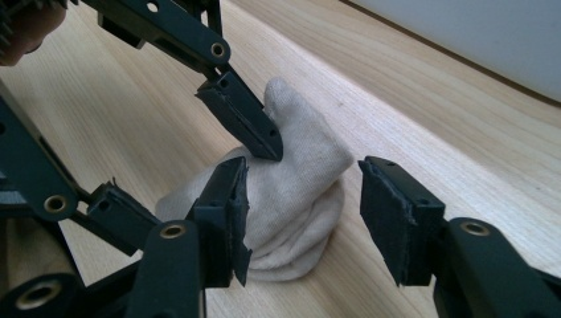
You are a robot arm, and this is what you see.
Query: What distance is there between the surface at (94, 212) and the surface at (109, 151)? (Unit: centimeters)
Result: 10
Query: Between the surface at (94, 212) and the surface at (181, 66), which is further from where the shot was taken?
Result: surface at (181, 66)
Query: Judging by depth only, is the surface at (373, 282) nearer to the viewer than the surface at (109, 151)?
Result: yes
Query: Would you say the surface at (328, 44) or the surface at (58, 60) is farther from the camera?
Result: surface at (58, 60)
